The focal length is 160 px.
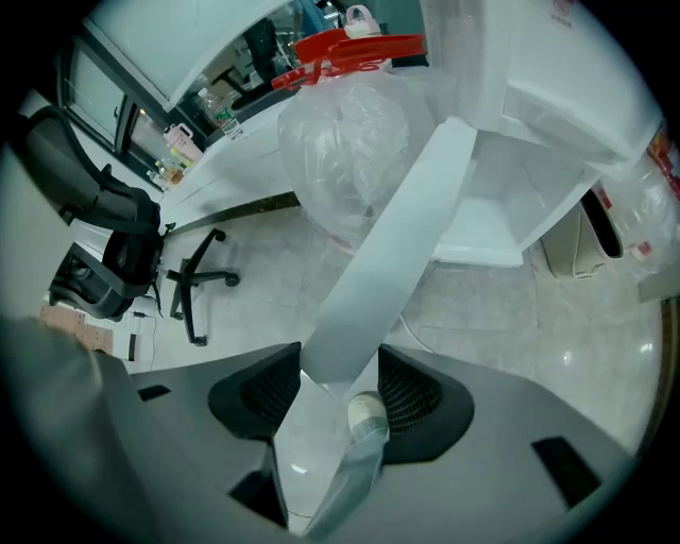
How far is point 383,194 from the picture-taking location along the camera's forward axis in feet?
0.52

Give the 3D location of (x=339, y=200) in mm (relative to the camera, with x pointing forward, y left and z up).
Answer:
(188, 0, 85)

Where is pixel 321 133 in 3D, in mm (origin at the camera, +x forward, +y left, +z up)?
(140, 19, 144)

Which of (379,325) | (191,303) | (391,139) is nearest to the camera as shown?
(379,325)

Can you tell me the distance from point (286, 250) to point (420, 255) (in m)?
0.63

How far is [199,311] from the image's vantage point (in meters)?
0.74

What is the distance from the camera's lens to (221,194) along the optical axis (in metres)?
0.69

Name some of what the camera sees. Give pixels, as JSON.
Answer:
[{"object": "white cabinet door", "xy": [393, 243]}, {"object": "beige bin", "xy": [585, 234]}]

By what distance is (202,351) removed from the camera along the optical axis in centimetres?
63.5

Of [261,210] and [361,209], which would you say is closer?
[361,209]

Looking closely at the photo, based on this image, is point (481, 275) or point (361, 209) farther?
point (481, 275)

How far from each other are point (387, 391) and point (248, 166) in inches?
29.69

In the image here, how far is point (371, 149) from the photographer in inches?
5.15

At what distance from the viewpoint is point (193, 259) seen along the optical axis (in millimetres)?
693

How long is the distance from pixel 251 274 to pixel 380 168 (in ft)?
2.34

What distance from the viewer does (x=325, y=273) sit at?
1.828 feet

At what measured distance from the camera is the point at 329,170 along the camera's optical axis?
16.2 centimetres

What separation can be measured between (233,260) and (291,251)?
39.1 cm
